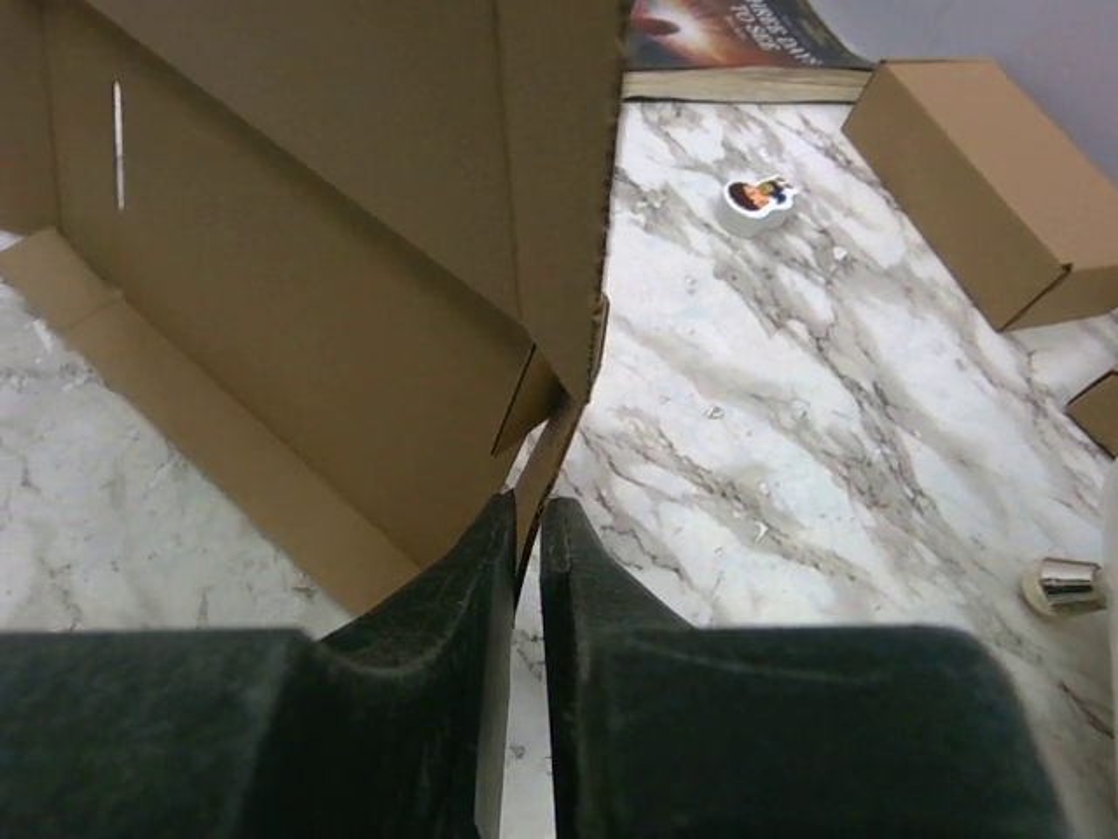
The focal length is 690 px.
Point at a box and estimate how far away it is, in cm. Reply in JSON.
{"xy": [1003, 196], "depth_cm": 36.8}
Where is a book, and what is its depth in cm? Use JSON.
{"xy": [696, 51], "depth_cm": 45.8}
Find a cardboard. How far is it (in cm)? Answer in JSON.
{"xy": [1092, 409], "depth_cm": 34.9}
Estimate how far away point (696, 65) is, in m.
0.44
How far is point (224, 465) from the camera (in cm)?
25.7
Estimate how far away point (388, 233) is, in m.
0.18
